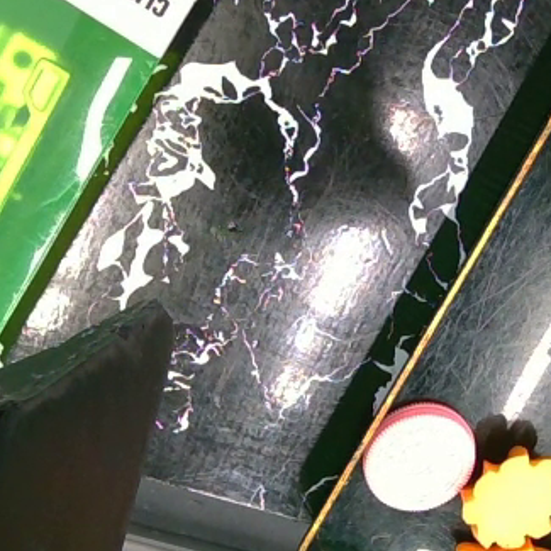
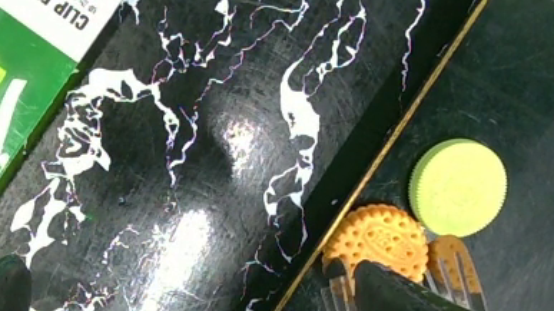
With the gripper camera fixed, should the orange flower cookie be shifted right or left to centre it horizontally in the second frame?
left
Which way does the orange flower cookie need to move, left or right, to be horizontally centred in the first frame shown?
left
